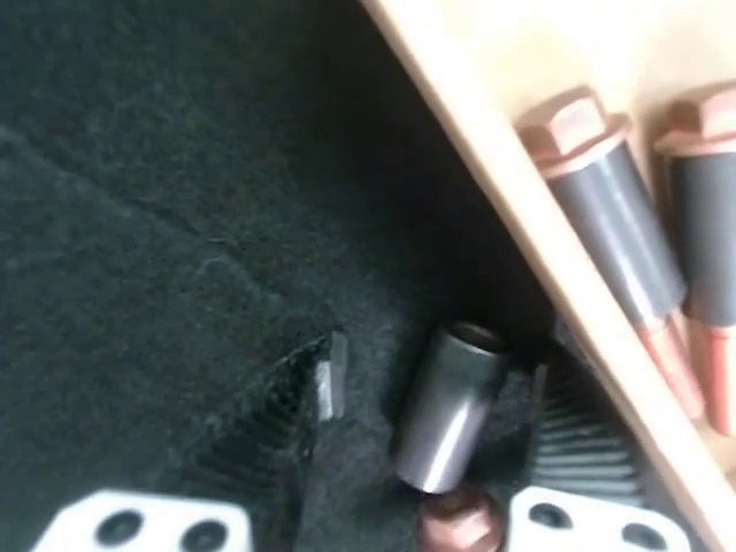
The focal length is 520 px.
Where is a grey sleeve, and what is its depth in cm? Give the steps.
Pixel: (449, 403)
Opposite edges: (412, 486), (482, 328)
Span in pixels = √((482 − 412)² + (486 − 328)²) = 173 px
Physical span ≈ 3.7 cm
Distance from the camera = focal length × physical span ÷ span in pixels = 520 × 3.7 ÷ 173 = 11.1 cm
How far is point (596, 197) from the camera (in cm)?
9.3
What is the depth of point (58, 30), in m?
0.097
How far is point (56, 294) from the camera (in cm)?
11.3
